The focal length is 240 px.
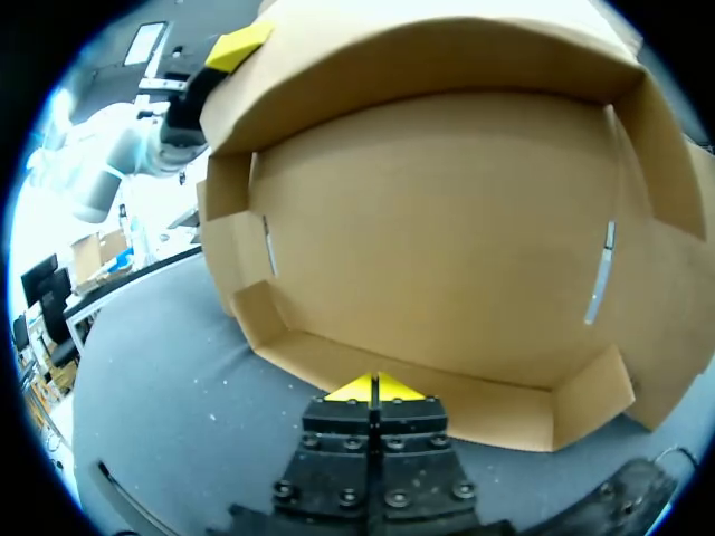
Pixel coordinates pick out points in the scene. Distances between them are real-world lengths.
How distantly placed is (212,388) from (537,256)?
0.610ft

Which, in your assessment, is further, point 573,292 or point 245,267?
point 245,267

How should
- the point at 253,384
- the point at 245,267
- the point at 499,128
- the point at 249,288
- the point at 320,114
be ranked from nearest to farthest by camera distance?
the point at 499,128 < the point at 320,114 < the point at 253,384 < the point at 249,288 < the point at 245,267

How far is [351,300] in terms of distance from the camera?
0.434 ft

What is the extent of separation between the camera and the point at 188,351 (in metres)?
0.145

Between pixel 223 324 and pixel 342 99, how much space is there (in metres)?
0.205

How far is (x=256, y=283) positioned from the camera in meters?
0.163

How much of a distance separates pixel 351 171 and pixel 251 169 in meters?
0.089

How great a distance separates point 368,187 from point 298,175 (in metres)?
0.047

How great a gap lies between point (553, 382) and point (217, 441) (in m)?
0.169

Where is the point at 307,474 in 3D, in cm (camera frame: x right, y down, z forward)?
(-1.8, 5.2, 4.8)

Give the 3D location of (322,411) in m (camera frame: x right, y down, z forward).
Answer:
(-0.018, 0.045, 0.074)

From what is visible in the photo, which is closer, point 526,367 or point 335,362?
point 526,367

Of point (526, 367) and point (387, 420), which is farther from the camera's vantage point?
point (526, 367)

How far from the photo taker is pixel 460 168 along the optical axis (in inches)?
3.10

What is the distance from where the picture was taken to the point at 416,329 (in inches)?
4.59

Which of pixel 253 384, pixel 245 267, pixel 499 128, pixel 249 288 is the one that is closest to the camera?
pixel 499 128

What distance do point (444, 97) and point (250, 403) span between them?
0.575 ft

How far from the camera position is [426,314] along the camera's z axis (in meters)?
0.111

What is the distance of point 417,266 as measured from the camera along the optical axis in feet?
0.342

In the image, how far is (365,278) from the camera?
0.122m

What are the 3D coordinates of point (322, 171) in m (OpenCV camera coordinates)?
(-0.027, -0.060, 0.111)

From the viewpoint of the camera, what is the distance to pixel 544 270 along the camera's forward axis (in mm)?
75
